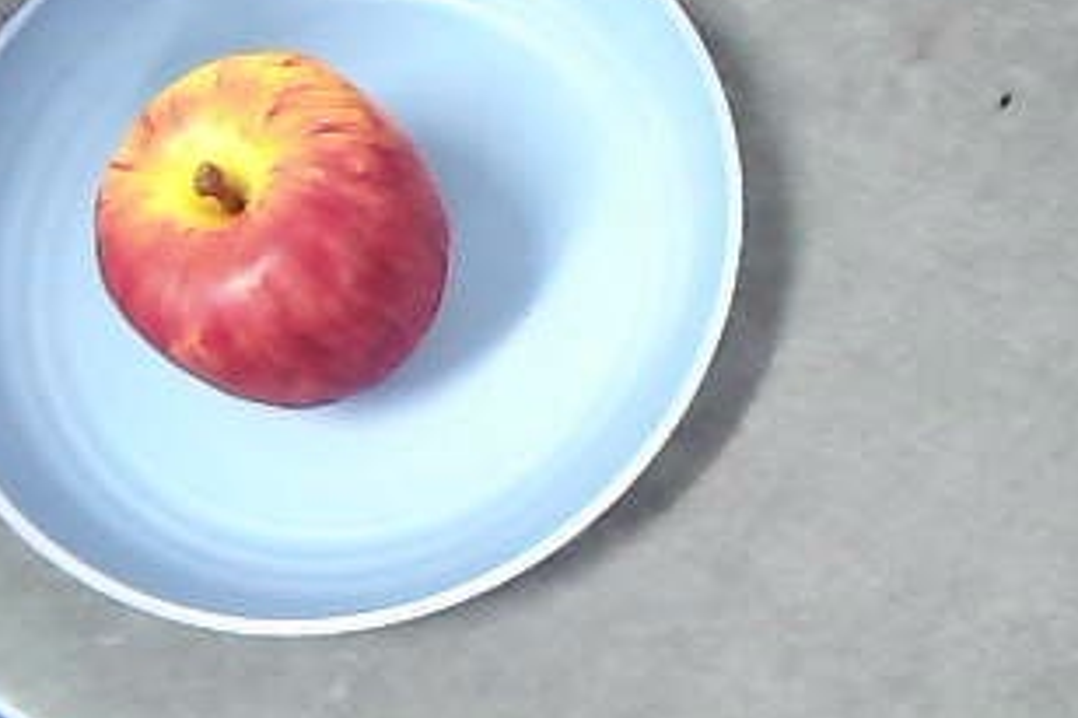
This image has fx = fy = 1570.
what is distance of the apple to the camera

Estimated at 12.7 inches.

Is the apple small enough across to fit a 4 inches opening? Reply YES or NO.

YES

